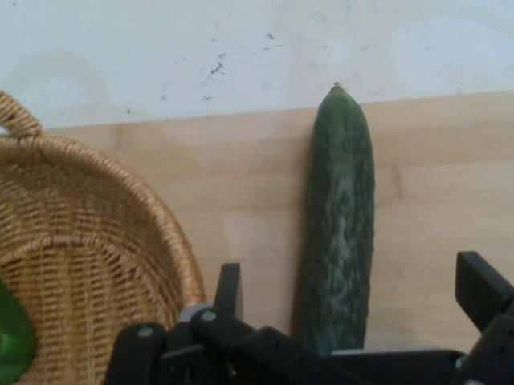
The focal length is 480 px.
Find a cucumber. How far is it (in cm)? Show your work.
Location: (340, 225)
Opposite edges: (304, 215), (373, 223)
Span in the image = √((373 - 304)² + (223 - 215)²) = 69 px
True span ≈ 3.8 cm
Depth = focal length · true span / span in the image = 480 · 3.8 / 69 = 26.4 cm
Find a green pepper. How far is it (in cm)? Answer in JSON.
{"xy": [12, 340], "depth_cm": 27.7}
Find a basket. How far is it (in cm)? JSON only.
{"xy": [96, 240], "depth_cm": 31.9}
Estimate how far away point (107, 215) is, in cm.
31.2
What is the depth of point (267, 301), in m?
0.29
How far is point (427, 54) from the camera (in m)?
0.34
